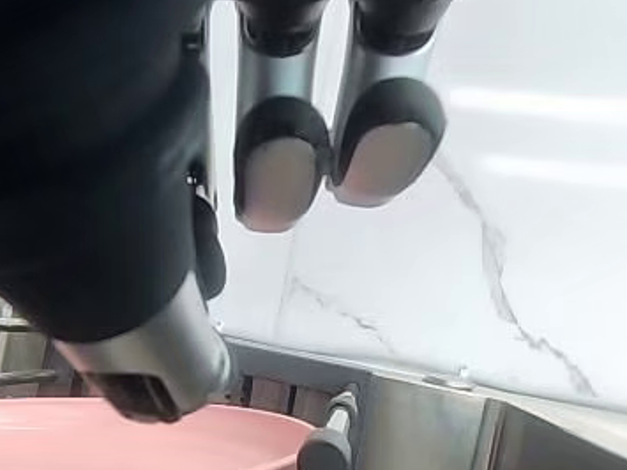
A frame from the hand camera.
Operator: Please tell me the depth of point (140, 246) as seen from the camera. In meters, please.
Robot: 0.063 m
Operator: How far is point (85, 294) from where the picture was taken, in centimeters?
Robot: 6.2 cm
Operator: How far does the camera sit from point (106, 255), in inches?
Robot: 2.4 in
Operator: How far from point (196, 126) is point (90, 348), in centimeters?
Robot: 3.3 cm
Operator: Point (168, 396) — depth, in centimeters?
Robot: 7.7 cm
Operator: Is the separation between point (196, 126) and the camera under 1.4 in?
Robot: No
